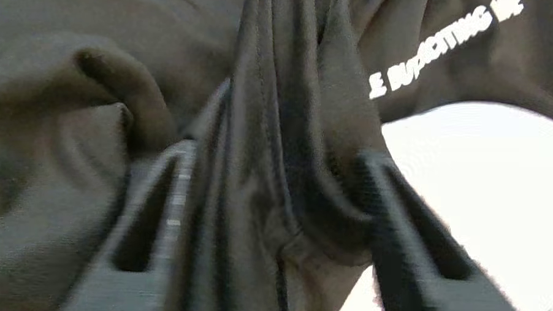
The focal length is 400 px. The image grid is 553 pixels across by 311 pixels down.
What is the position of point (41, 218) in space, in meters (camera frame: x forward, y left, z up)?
(0.107, 0.066, -0.018)

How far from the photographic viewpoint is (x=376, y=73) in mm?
143

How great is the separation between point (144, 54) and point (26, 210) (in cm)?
5.8

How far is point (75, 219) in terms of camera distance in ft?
0.354

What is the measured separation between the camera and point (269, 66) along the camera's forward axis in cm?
12.3

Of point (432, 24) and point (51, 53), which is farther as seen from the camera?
point (432, 24)

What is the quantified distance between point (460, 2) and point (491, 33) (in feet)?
0.056

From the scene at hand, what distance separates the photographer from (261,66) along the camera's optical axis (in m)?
0.123

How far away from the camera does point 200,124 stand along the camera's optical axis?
12.5cm

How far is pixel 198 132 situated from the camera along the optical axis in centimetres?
12.3

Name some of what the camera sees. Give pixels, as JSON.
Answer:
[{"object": "garment", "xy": [275, 126]}]

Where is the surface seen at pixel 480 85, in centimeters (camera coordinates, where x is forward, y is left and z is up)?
(15.7, -7.7, 2.6)

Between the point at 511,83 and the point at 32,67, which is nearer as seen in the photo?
the point at 32,67

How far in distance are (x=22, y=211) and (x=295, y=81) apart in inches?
3.42

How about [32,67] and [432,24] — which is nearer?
[32,67]

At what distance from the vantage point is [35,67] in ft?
0.352

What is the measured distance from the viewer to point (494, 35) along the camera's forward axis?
15.7cm
